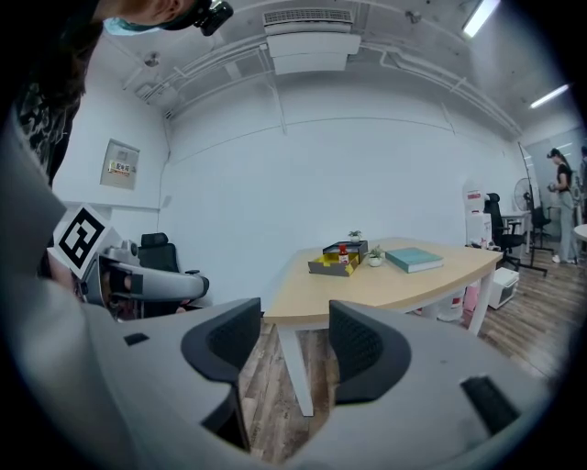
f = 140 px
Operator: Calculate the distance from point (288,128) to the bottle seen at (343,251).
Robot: Around 1515 millimetres
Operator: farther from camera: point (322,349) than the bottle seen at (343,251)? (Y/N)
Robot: Y
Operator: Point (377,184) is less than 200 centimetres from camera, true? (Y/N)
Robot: Y
